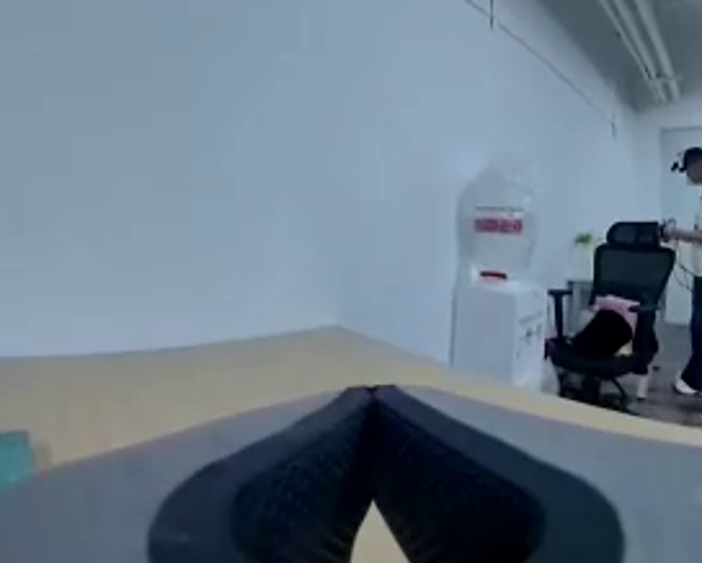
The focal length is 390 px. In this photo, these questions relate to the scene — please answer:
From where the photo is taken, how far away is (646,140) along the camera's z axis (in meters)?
3.958

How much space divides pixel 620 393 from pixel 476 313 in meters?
1.497

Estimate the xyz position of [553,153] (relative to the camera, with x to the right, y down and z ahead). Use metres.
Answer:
(1.294, -0.774, 2.201)

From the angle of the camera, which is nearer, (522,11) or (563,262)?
(522,11)

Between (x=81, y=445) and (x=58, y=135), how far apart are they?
24.17 inches

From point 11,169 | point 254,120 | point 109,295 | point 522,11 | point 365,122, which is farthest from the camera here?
point 522,11

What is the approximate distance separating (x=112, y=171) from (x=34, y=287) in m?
0.301

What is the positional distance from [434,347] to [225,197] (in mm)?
1034

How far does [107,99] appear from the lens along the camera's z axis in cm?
72.2

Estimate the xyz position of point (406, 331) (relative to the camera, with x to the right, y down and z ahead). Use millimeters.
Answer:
(205, 190, 1463)

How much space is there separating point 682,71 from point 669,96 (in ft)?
1.451

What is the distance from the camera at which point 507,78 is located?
1764 millimetres

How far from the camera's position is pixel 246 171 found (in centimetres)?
97.0

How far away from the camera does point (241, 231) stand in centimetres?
99.1

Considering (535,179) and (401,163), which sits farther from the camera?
(535,179)

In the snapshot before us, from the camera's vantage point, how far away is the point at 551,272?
231.1 cm

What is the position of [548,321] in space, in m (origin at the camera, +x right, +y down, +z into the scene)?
(1.175, 0.272, 2.222)

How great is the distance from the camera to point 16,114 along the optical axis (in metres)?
0.614

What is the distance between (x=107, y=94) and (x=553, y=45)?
2.699 meters

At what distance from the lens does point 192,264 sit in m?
0.922

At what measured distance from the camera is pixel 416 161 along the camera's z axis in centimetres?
138.5

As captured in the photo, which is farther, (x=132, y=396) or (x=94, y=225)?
(x=94, y=225)

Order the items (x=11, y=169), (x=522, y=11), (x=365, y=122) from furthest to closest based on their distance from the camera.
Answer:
(x=522, y=11), (x=365, y=122), (x=11, y=169)
